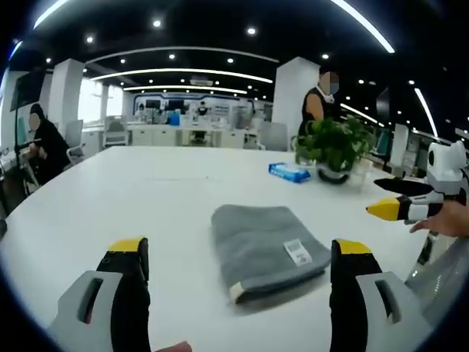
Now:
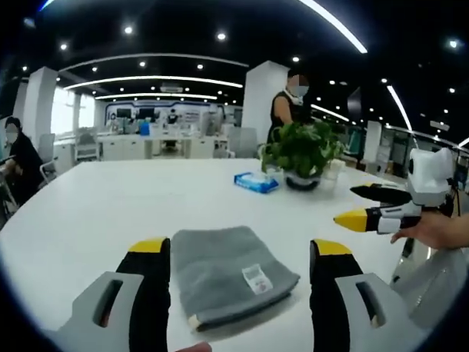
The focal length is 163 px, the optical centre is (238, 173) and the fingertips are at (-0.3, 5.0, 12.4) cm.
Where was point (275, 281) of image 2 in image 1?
[314, 255]
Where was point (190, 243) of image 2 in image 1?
[234, 216]
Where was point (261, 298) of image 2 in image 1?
[302, 269]
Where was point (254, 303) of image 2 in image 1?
[297, 273]
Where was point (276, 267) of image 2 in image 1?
[314, 244]
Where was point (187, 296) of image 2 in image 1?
[230, 266]
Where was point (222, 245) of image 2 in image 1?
[265, 220]
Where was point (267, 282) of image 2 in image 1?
[307, 255]
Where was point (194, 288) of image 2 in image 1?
[238, 258]
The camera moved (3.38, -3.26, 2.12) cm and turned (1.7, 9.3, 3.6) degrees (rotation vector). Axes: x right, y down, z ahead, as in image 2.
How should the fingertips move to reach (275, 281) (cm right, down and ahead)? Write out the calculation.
Same point in image 1: (314, 255)
Lens distortion: too large to triangulate
Depth ≈ 19.4 cm
Right of the camera ≈ 5.4 cm
Down from the camera ≈ 15.6 cm
From the fingertips = (right, down, depth) − fingertips = (5.4, 15.6, 19.4) − (-0.3, 5.0, 12.4) = (5.7, 10.6, 7.0) cm
Between the fingers? no
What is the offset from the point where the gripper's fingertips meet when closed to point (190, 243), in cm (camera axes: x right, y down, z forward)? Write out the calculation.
Same point in image 1: (234, 216)
Lens distortion: too large to triangulate
Depth ≈ 24.6 cm
Right of the camera ≈ -8.0 cm
Down from the camera ≈ 11.6 cm
From the fingertips = (right, down, depth) − fingertips = (-8.0, 11.6, 24.6) − (-0.3, 5.0, 12.4) = (-7.7, 6.6, 12.2) cm
Between the fingers? no
